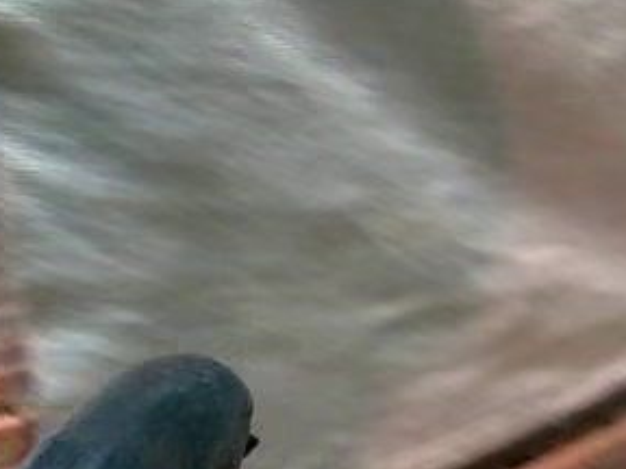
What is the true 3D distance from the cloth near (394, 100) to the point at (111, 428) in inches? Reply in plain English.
The distance separating the cloth near (394, 100) and the point at (111, 428) is roughly 8.9 inches.

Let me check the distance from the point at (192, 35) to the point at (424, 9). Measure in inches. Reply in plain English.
Measured point to point, the point at (192, 35) and the point at (424, 9) are 3.0 inches apart.

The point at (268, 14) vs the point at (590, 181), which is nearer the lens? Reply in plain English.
Between the point at (268, 14) and the point at (590, 181), the lens is nearest to the point at (268, 14).

